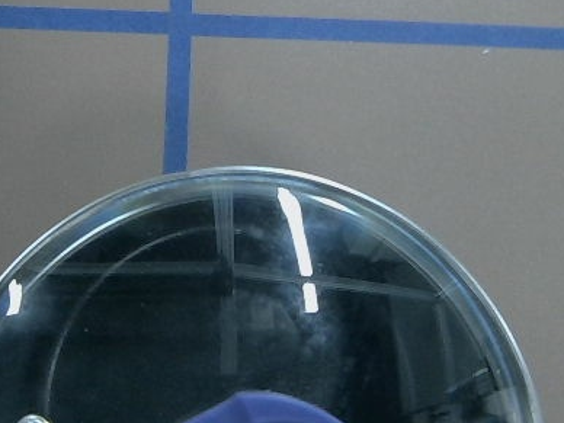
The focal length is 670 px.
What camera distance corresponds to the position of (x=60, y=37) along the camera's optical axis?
0.930 feet

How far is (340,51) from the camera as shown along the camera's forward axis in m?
0.299

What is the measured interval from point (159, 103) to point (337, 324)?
0.121 metres

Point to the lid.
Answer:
(194, 323)

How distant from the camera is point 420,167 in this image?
30.0 cm

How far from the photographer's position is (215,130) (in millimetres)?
289

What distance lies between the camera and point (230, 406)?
148mm

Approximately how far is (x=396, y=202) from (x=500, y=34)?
0.090 meters

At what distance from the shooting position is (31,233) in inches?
10.88

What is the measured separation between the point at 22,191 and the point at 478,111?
7.91 inches

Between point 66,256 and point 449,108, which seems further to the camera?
point 449,108

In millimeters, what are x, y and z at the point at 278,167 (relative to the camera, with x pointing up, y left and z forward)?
(19, 2, 291)

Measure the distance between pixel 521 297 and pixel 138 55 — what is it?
0.195m

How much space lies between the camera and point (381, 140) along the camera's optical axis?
0.978 feet

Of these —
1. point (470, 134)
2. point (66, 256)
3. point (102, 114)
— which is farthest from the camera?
point (470, 134)

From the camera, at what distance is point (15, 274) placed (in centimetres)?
21.7

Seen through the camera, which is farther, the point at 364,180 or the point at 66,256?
the point at 364,180

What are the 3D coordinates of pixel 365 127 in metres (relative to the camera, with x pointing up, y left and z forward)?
(0.037, -0.036, 0.298)
